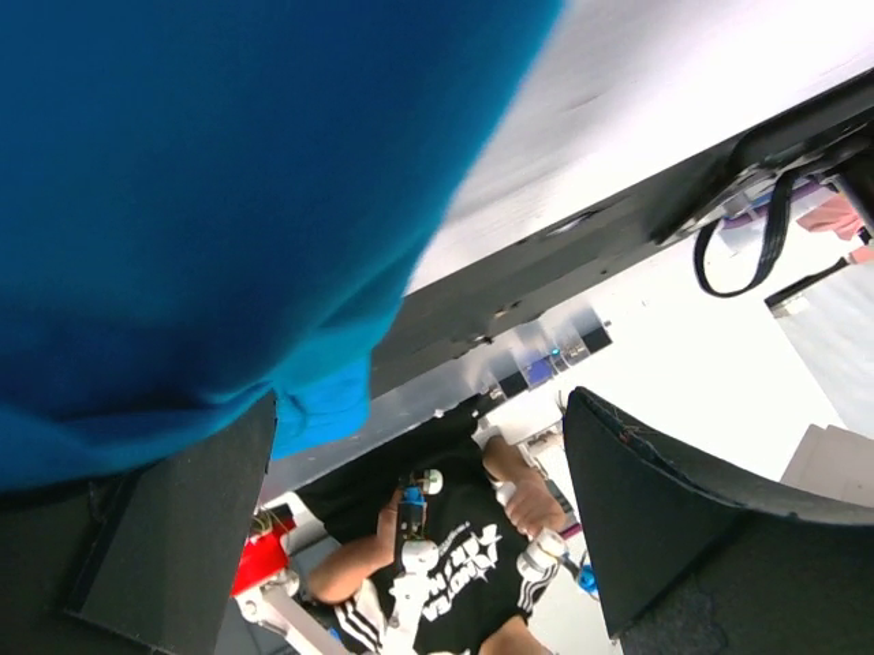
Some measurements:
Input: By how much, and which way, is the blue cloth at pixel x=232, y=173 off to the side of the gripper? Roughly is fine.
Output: From here, 15mm to the left.
